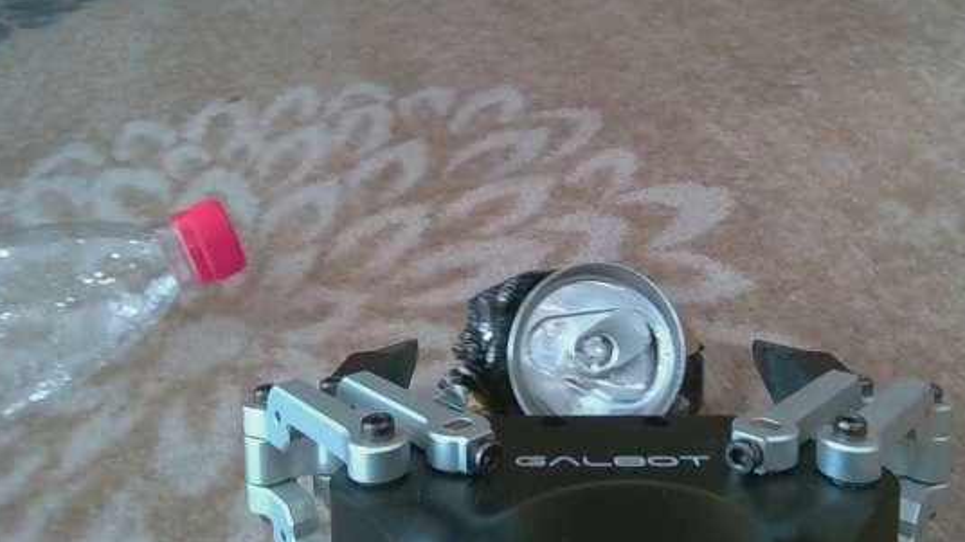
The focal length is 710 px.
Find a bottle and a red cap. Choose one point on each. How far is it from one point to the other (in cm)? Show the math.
Bottle: at (76, 290), depth ≈ 25.3 cm
Red cap: at (204, 227), depth ≈ 26.5 cm
Gap across the image ≈ 4.7 cm
Depth gap = 26.5 - 25.3 = 1.2 cm
Distance = √(gap across the image² + depth gap²) = √(4.7² + 1.2²) = 4.9 cm
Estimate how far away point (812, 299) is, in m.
0.273
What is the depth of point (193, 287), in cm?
27.3
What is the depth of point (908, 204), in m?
0.314
